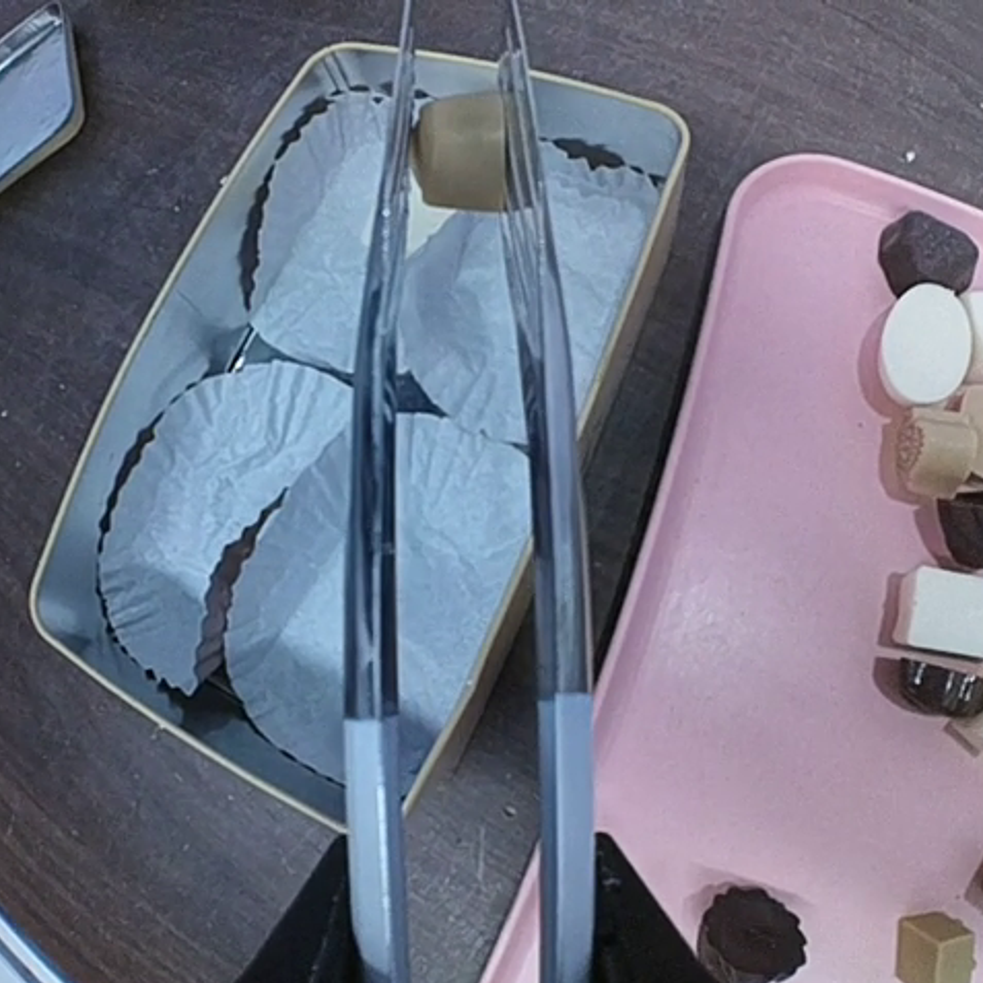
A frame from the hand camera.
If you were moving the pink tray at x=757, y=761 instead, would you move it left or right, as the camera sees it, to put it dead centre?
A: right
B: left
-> B
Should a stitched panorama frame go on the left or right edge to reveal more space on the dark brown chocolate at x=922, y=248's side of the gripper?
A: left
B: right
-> B
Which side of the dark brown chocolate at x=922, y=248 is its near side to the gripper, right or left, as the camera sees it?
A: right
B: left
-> B
